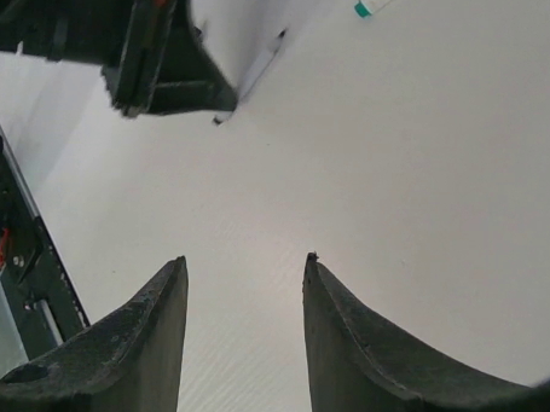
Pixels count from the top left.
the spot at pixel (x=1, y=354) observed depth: 24.9 in
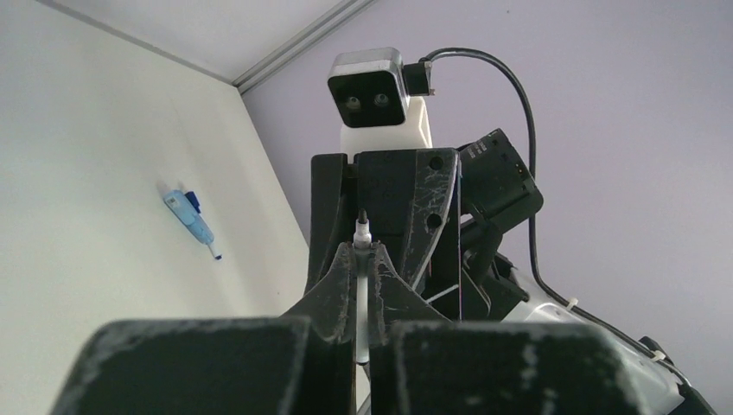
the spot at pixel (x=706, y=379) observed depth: 25.2 in
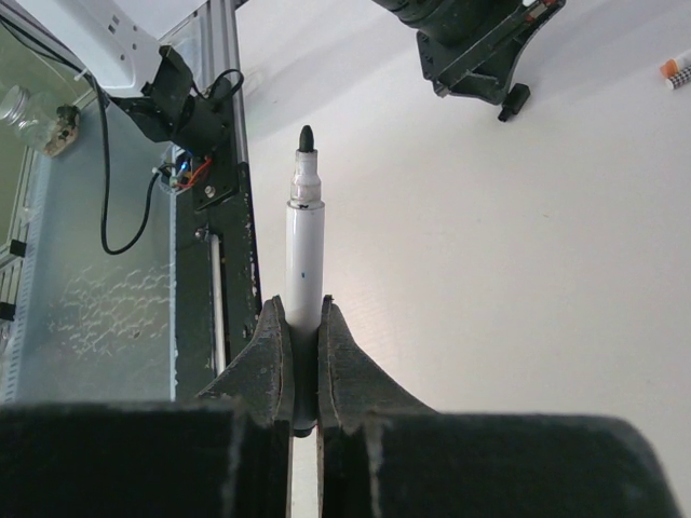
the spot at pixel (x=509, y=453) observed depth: 1.3 in
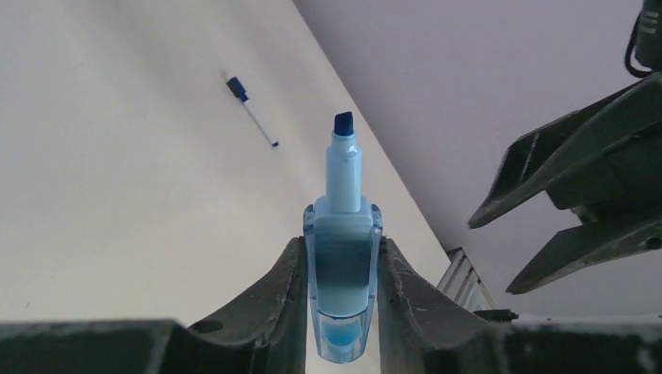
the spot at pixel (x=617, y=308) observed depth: 27.5 in
